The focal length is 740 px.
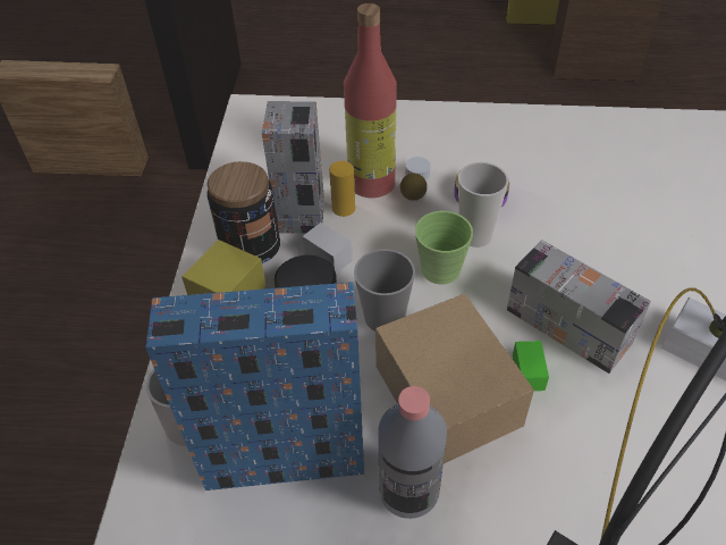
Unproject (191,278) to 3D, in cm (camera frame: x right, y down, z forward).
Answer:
(-22.6, 0.8, 99.2)

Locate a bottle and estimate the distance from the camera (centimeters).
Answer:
[411,454], 72.3 centimeters

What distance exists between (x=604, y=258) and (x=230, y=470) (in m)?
0.610

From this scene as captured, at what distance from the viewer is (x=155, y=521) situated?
83.6 centimetres

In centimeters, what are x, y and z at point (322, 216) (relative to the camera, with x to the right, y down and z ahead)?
(-6.1, -8.6, 113.7)

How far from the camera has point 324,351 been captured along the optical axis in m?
0.673

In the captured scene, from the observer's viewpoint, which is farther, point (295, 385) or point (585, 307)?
point (585, 307)

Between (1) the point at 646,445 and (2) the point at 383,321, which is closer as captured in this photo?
(1) the point at 646,445

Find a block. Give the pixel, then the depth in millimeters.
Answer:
(328, 246), 1049 millimeters

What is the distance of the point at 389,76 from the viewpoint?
1.035m

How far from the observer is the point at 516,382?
843 mm

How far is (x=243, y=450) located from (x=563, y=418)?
1.280 ft

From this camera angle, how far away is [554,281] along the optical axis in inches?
36.60

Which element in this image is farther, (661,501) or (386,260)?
(386,260)

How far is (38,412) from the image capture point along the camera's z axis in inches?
65.92

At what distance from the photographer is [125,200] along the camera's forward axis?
211.8 cm

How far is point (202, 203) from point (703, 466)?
2.621 feet

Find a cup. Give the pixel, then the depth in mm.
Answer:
[383, 278], 1000 mm

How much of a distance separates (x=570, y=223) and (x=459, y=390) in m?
0.413

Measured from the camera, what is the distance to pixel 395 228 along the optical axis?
1126 millimetres

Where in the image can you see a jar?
[244, 209]
